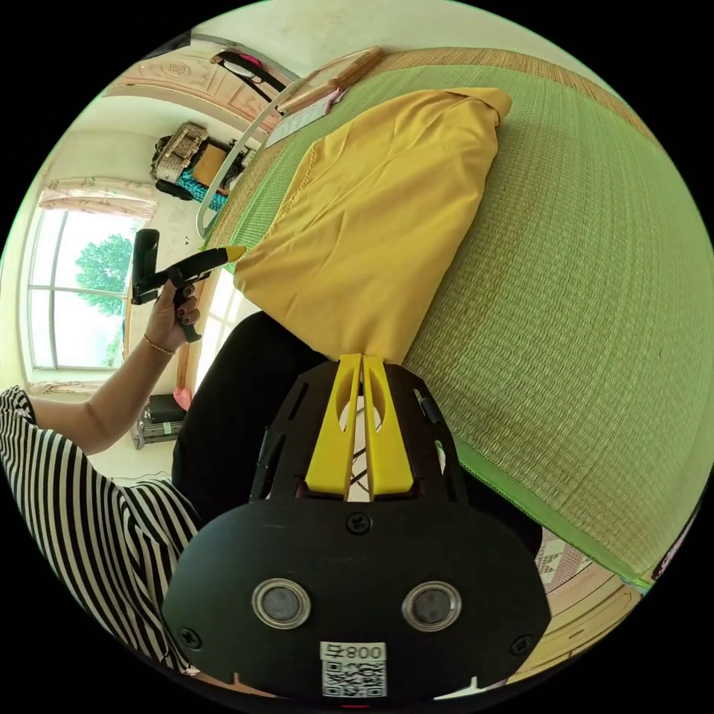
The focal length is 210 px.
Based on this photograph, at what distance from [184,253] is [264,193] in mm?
2192

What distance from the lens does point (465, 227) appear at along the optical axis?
0.520 ft

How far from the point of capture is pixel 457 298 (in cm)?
17.3

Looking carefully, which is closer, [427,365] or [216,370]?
[427,365]

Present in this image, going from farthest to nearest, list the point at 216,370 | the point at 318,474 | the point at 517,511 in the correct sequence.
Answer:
the point at 216,370 > the point at 517,511 > the point at 318,474

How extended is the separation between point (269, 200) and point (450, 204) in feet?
1.504

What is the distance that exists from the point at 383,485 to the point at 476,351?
146mm

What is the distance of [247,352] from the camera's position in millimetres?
270

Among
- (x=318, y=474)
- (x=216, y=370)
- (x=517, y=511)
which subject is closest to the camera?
(x=318, y=474)

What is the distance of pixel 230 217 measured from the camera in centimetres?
53.6

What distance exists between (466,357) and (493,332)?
3.2cm

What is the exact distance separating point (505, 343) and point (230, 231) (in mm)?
765

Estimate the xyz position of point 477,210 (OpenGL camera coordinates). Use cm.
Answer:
(12.1, 15.8, -16.1)

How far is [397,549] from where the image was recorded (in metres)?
0.039

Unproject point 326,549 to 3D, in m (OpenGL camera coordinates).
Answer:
(-0.008, -0.045, -0.039)

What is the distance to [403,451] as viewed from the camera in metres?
0.070

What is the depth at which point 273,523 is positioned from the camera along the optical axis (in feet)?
0.140

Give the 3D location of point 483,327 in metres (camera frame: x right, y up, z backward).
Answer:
(0.106, 0.031, -0.160)

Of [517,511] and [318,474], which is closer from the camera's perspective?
[318,474]

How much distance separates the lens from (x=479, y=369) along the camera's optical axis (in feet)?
0.528

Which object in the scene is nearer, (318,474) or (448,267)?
(318,474)

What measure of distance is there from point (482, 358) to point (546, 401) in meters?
0.068

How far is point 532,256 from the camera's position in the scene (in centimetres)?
13.6
